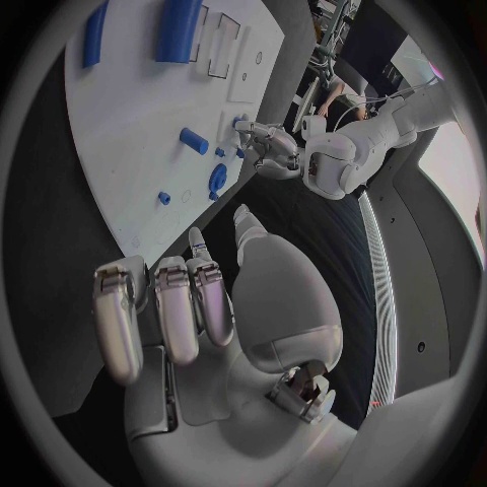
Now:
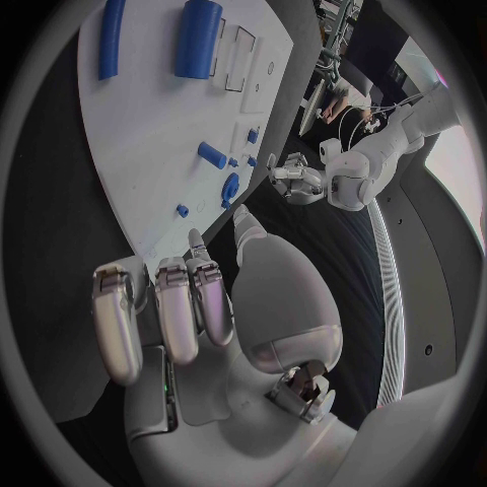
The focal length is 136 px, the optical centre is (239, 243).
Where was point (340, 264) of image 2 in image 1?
[332, 261]
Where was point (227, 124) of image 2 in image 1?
[213, 112]
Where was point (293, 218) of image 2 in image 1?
[285, 214]
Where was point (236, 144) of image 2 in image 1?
[223, 134]
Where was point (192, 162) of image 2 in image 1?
[174, 149]
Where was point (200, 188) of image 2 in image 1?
[184, 176]
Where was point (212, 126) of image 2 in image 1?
[196, 113]
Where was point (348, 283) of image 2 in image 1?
[340, 280]
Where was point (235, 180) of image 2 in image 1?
[223, 171]
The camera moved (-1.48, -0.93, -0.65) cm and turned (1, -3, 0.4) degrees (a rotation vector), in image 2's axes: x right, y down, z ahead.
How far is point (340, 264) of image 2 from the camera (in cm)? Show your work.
Match in image 1: (332, 261)
Lens distortion: too large to triangulate
Depth by eye ~ 103.9 cm
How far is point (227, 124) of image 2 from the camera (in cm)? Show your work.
Match in image 1: (213, 112)
Lens distortion: too large to triangulate
Depth by eye ~ 19.1 cm
